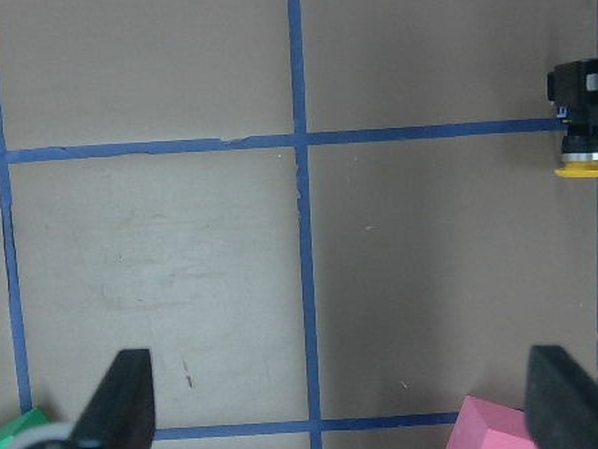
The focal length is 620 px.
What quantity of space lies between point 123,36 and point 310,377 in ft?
1.021

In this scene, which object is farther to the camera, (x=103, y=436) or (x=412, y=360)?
(x=412, y=360)

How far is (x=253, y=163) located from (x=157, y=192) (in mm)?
80

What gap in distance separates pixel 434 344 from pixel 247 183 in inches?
7.96

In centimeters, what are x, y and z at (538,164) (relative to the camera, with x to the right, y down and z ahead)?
(19.0, -4.8, 49.5)

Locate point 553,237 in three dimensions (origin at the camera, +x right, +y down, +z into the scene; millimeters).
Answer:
(205, 11, 503)

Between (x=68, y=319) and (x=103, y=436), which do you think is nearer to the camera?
(x=103, y=436)

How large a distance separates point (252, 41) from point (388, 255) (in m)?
0.200

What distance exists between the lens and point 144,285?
0.506 meters

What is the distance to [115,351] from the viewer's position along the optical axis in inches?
20.19

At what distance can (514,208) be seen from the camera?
0.499 m

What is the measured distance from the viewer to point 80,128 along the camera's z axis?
0.488 meters

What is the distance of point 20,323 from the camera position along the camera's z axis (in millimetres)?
509

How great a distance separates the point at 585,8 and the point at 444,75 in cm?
12.0

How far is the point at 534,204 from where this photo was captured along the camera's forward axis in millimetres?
499

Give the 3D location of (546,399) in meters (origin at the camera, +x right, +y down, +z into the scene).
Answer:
(0.052, 0.037, 0.133)

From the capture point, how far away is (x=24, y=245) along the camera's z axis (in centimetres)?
50.0

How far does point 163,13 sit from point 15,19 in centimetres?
11.5

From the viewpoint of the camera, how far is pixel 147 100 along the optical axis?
0.485m

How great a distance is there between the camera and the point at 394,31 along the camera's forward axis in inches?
18.88

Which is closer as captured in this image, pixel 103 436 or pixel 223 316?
pixel 103 436
